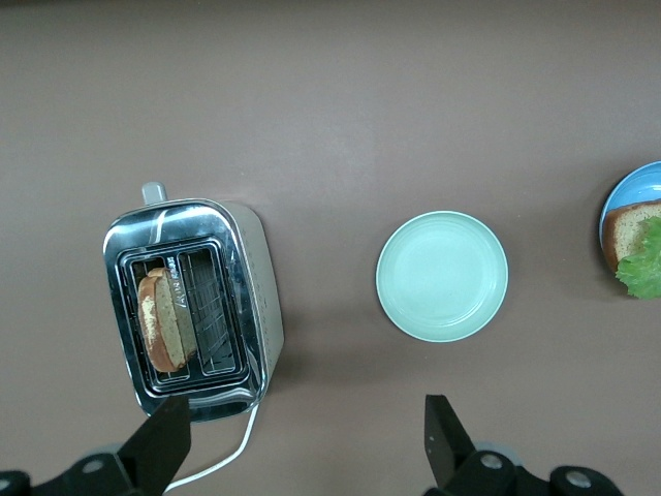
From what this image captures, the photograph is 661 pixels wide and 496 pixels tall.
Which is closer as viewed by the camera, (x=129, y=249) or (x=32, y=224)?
(x=129, y=249)

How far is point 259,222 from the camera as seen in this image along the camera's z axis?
0.585 metres

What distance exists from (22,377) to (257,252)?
1.488ft

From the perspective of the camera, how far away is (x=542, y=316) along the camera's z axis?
625mm

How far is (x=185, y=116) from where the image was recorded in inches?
23.26

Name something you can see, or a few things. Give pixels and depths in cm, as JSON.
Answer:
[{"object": "toaster", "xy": [243, 301], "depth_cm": 43.6}]

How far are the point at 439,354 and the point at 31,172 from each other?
26.87 inches

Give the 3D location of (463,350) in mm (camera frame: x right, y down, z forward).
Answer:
(204, 155, 629)

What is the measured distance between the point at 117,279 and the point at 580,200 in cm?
64.8

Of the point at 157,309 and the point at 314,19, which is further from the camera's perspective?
the point at 314,19

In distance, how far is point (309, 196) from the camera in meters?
0.604

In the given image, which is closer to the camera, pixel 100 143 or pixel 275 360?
pixel 275 360

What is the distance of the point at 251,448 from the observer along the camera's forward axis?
0.640 meters

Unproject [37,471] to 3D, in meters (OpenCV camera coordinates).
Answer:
(-0.476, 0.352, 0.640)

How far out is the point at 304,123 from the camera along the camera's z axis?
59.4cm

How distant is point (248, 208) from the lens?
57.4 cm

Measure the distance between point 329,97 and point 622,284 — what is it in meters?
0.537

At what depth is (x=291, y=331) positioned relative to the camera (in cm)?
62.3
